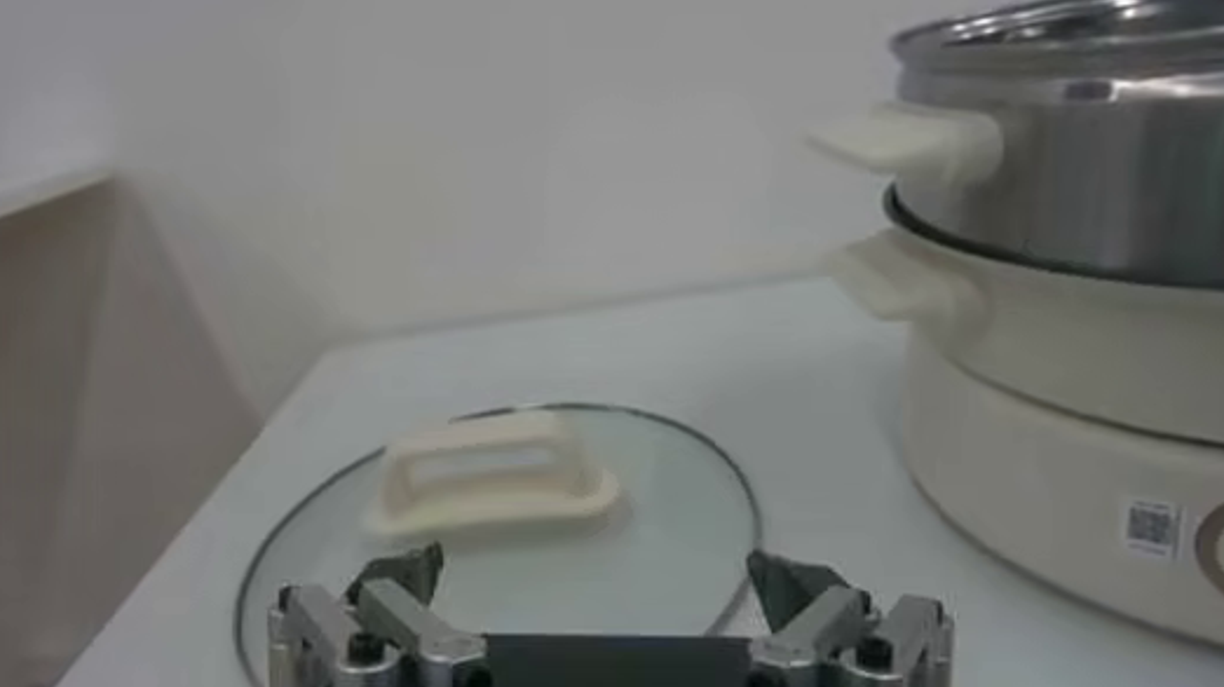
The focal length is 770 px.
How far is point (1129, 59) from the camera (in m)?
0.223
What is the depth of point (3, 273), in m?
0.747
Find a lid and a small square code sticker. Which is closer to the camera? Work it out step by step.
Lid: at (636, 573), depth ~ 38.3 cm
Small square code sticker: at (1152, 514), depth ~ 27.2 cm
Depths: 27.2 < 38.3
Closer to the camera: small square code sticker
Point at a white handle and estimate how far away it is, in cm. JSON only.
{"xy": [910, 141], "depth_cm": 27.9}
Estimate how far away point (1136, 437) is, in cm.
26.9
